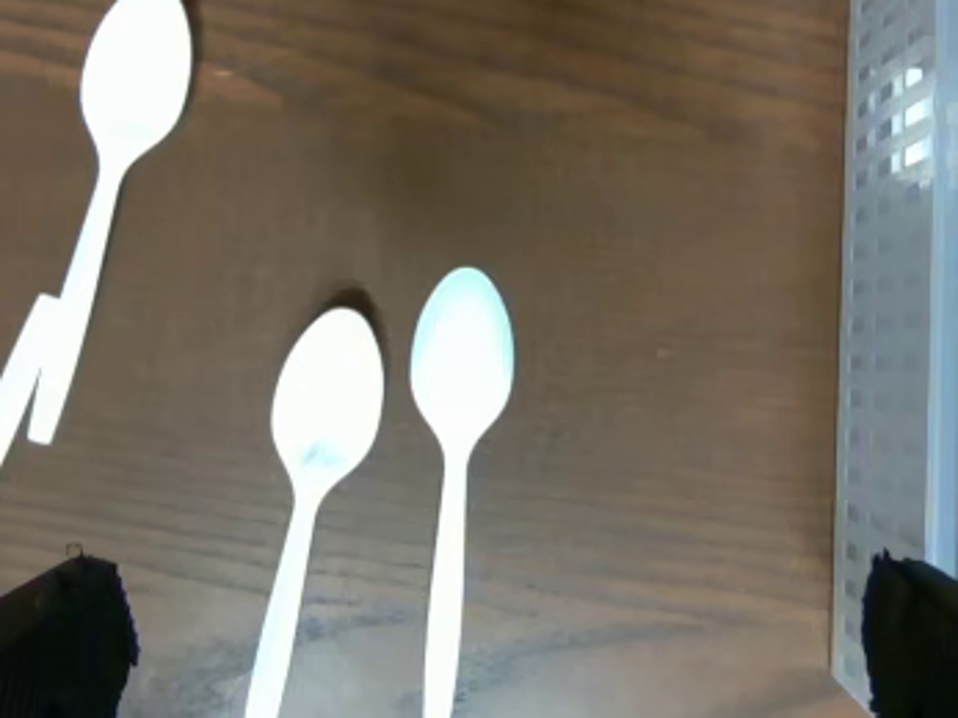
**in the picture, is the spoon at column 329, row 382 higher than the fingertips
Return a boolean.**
true

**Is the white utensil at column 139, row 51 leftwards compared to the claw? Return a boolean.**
true

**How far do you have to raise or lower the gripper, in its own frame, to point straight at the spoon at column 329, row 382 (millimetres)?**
down by 96mm

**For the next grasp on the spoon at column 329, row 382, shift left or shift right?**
left

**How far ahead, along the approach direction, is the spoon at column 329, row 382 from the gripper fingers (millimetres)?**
200mm

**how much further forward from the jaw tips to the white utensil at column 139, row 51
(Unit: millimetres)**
257mm

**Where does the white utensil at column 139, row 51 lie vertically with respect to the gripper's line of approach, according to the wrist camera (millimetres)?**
up by 8mm

